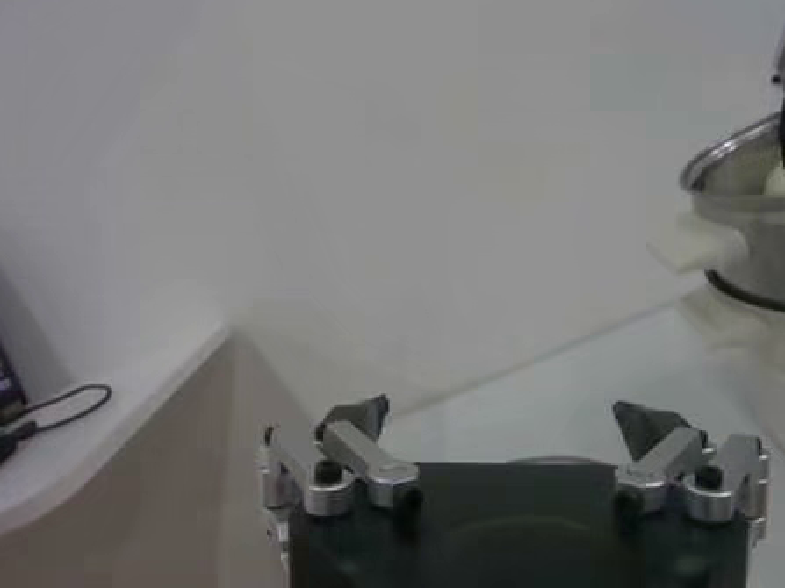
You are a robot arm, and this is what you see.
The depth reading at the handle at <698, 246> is 15 in.
